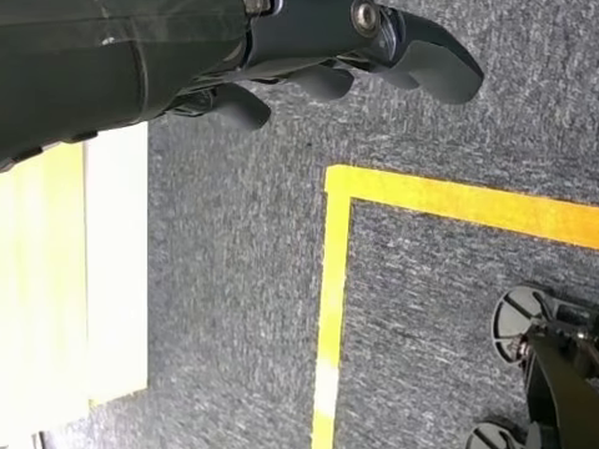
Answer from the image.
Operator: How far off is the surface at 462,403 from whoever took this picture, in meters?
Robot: 0.544m
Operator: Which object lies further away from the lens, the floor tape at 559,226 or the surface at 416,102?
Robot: The surface at 416,102
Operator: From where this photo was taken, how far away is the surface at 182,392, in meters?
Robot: 0.867m
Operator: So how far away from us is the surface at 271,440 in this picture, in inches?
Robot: 29.6in
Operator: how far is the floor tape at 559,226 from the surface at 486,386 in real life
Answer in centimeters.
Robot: 18.0cm
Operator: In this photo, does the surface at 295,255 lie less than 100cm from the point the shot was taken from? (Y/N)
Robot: Y
